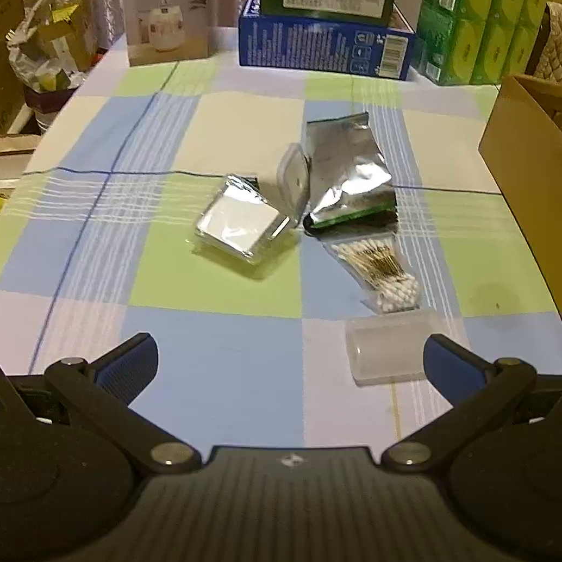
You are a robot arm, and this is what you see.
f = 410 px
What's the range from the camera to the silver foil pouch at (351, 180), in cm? 38.1
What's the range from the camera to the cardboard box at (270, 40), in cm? 58.1
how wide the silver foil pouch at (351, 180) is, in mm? 77
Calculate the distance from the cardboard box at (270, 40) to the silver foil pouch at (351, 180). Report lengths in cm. 33.6
